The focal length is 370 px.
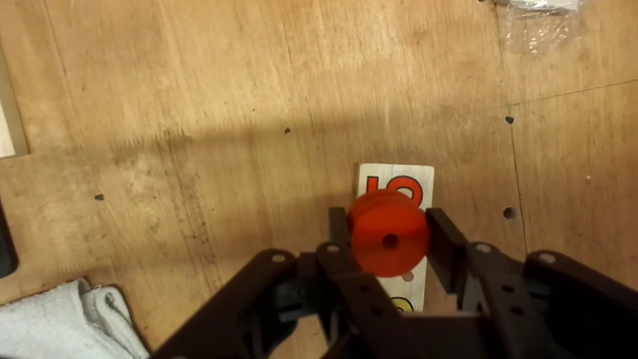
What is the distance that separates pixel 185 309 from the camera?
27.6 cm

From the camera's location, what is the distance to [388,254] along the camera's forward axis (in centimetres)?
16.0

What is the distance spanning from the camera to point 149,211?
0.266m

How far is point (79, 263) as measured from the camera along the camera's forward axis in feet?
0.882

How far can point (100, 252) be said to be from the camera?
269mm

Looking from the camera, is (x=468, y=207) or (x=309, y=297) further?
(x=468, y=207)

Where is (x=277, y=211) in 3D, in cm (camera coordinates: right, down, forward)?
(-3.2, 2.2, 27.0)

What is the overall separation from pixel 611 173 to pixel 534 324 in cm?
26.1

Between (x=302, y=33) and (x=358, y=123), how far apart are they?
7.4 cm

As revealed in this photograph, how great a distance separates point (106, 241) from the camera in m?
0.268

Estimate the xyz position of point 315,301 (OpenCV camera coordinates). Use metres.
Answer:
(-0.002, 0.039, 0.119)

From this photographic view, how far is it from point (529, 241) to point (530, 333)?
0.765ft

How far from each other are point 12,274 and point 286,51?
0.845 ft

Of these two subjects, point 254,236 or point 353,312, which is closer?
point 353,312

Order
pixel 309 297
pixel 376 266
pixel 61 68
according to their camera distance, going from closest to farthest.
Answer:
pixel 309 297 < pixel 376 266 < pixel 61 68

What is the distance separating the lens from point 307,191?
26.9cm

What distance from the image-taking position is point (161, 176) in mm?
263

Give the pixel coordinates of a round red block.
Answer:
(379, 259)
